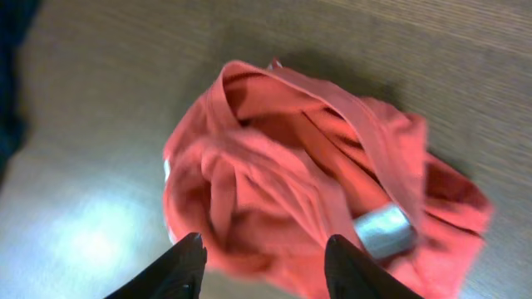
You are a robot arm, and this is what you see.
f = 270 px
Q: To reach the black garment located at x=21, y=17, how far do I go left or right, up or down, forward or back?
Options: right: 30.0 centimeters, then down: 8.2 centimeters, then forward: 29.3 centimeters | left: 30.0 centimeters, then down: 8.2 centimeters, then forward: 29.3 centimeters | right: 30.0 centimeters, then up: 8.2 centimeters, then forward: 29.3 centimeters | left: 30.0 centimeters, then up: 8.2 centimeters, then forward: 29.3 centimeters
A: left: 30.0 centimeters, then up: 8.2 centimeters, then forward: 29.3 centimeters
